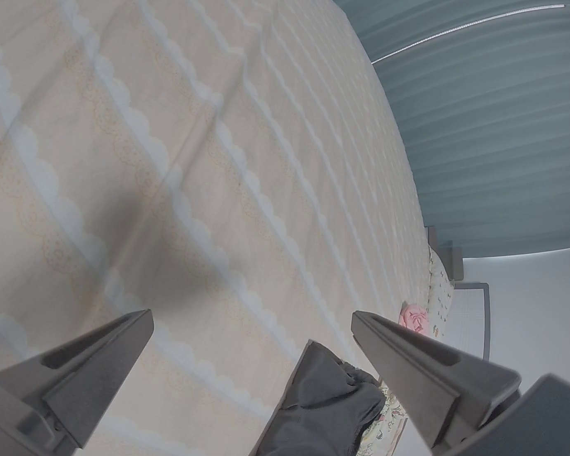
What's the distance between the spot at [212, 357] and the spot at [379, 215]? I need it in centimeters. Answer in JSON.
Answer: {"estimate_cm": 48.2}
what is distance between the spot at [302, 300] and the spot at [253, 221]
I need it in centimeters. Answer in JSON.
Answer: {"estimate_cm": 12.0}
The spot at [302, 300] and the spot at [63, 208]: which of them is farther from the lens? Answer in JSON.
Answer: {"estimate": "spot at [302, 300]"}
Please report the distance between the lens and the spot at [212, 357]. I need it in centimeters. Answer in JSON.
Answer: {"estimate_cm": 16.3}
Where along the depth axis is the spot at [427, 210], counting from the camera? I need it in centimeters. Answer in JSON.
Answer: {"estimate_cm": 159.5}
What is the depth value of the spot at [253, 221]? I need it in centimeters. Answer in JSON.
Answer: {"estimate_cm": 20.7}
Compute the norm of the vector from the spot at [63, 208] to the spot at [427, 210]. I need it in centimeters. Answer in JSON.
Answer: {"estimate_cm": 198.6}
